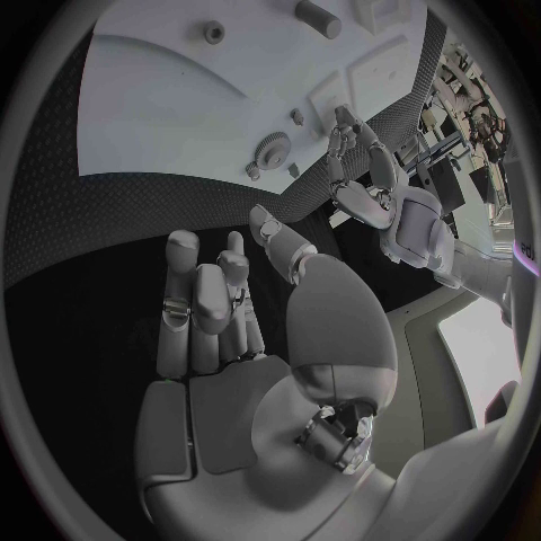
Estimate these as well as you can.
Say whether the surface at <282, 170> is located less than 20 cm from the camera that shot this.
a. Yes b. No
b. No
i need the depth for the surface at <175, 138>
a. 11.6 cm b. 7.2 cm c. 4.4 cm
a. 11.6 cm
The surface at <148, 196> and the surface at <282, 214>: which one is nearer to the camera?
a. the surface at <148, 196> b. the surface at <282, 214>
a. the surface at <148, 196>
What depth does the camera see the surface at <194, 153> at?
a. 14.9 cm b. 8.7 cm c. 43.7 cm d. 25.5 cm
a. 14.9 cm
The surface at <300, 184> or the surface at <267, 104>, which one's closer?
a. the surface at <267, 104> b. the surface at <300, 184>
a. the surface at <267, 104>
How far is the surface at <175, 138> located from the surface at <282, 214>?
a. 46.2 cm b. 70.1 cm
a. 46.2 cm
